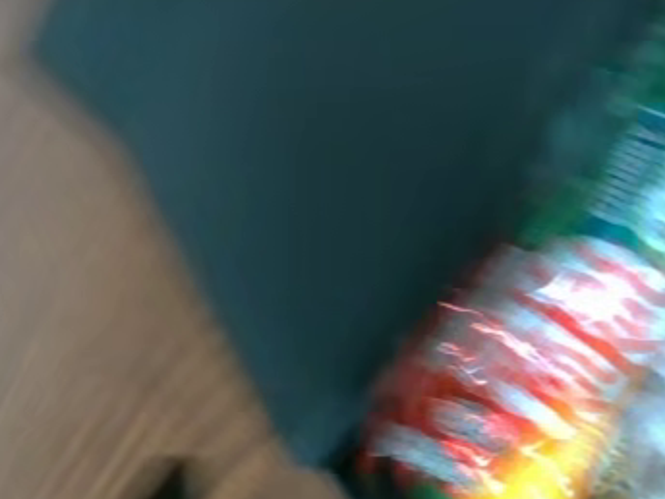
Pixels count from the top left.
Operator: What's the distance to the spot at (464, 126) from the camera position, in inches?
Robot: 8.4 in
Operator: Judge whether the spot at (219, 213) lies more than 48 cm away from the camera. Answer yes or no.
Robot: no
